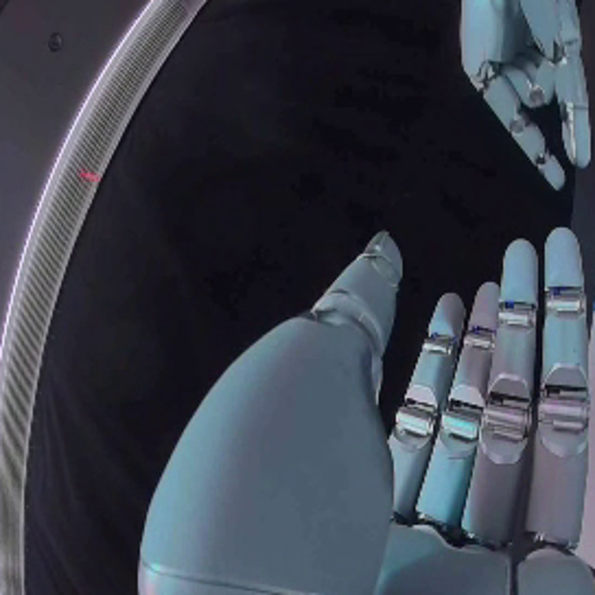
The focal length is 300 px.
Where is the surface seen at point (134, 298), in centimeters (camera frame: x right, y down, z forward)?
(-54.5, -1.0, 93.2)

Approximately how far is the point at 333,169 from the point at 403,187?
18.2 centimetres

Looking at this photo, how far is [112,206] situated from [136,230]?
232 mm

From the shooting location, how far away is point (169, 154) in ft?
3.30

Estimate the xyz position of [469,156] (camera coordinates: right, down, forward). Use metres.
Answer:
(0.393, -0.284, 0.608)

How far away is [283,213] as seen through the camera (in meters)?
0.77

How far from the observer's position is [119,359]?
36.06 inches

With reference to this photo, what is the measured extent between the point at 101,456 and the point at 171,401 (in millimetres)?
404

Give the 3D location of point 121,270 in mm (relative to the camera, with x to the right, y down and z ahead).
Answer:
(-632, -93, 988)

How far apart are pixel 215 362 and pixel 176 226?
15.11 inches

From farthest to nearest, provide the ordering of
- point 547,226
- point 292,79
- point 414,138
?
point 292,79, point 414,138, point 547,226

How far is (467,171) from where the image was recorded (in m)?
0.60

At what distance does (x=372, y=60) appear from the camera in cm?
77.1

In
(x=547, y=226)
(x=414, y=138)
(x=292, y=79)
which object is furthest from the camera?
(x=292, y=79)

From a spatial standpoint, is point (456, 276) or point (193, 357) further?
point (193, 357)

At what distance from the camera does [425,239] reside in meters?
0.61

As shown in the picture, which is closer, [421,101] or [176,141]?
[421,101]

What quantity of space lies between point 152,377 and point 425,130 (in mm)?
935

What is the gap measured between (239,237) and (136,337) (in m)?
0.44

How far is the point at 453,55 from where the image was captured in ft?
2.23

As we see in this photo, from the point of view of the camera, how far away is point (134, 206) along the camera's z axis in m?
1.03

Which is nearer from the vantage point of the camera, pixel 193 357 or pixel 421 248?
pixel 421 248

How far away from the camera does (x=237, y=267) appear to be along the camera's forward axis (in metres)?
0.79
